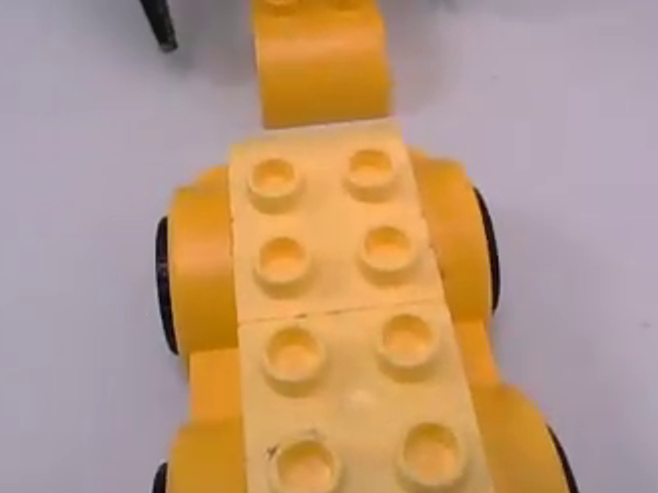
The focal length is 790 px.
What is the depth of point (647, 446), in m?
0.142
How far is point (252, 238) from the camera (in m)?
0.127
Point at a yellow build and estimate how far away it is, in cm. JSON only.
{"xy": [357, 474], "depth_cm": 10.1}
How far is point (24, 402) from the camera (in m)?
0.151
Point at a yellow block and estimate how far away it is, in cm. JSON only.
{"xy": [318, 22], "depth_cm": 19.2}
